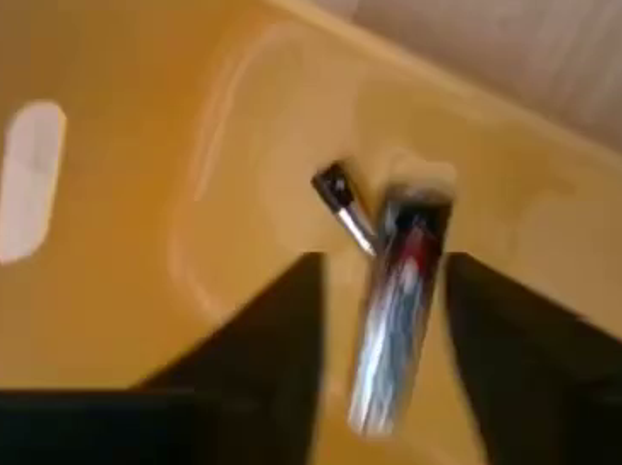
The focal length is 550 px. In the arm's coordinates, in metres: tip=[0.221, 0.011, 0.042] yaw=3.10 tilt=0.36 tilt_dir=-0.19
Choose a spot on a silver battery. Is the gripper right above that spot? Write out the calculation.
Silver battery: pixel (385, 360)
Where the gripper would land: (393, 271)
Offset right in the image ~ 0.001 m
Offset up in the image ~ -0.016 m
Image right, in the arm's axes = (cos(yaw), sin(yaw)) = (cos(3.10), sin(3.10)) = (-0.999, 0.042)
Image up, in the arm's axes = (-sin(yaw), cos(yaw)) = (-0.042, -0.999)
Move = offset right * image right + offset up * image up = 0.001 * (-0.999, 0.042) + (-0.016) * (-0.042, -0.999) = (0.000, 0.016) m
Target = tip + move = (0.221, 0.011) + (0.000, 0.016) = (0.221, 0.027) m
Distance to move = sqrt(0.000**2 + 0.016**2) = 0.016 m
Lined up (within 0.02 m)? 0.016 < 0.02, so yes
